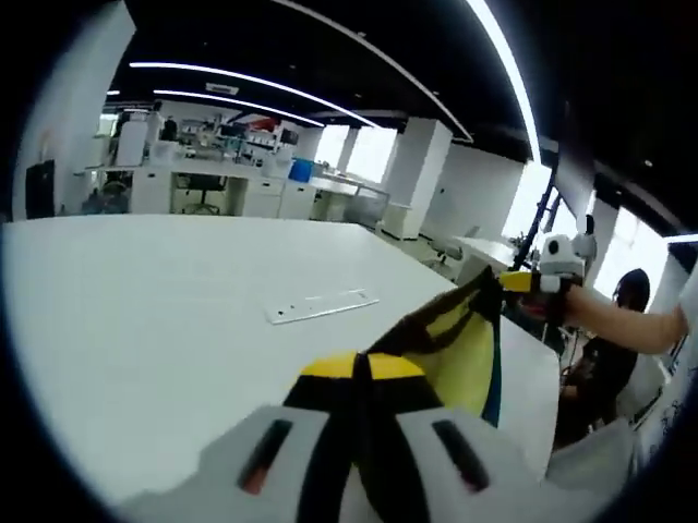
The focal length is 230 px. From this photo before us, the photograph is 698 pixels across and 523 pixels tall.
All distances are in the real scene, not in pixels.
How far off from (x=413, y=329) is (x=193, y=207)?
3.329 meters

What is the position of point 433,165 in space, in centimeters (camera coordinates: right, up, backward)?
(149.9, 183.8, -421.7)

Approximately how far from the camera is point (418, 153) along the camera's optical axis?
4.092 m

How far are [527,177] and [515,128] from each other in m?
1.229

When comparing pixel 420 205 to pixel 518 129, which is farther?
pixel 420 205

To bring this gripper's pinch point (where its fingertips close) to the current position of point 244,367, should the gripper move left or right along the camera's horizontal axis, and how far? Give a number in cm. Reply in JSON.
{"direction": "left", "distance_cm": 16.4}

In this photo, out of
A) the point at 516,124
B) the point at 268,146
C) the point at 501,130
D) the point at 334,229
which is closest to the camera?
the point at 334,229

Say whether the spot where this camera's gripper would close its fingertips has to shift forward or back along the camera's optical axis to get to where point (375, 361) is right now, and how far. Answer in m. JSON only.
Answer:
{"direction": "back", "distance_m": 0.022}

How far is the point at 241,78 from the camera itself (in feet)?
11.828

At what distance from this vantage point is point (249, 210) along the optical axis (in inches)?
82.06

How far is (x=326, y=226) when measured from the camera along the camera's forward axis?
106.9 centimetres

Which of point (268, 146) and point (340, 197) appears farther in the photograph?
point (268, 146)

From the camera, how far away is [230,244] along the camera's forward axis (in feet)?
1.970

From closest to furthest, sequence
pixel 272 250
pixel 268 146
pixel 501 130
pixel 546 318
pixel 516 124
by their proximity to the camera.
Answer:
pixel 546 318, pixel 272 250, pixel 516 124, pixel 501 130, pixel 268 146

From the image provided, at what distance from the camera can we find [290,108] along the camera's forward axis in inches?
214.21

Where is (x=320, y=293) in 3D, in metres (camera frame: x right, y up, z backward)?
(-0.092, -0.089, -0.535)

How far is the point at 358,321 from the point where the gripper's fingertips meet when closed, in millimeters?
365

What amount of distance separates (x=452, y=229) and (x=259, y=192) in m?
4.175

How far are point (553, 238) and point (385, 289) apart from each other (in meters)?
0.470

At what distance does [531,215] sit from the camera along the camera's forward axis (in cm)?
366.9

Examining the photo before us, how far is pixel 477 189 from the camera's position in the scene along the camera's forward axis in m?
4.428

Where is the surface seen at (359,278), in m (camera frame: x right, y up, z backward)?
(0.001, -0.065, -0.675)

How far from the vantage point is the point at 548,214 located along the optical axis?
1.443 meters

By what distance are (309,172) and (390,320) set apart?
7.858 ft

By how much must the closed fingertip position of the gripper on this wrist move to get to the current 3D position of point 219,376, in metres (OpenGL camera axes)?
(-0.190, -0.116, -0.118)

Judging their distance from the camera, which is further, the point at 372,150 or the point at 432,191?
the point at 372,150

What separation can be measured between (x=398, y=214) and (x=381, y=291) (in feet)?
11.497
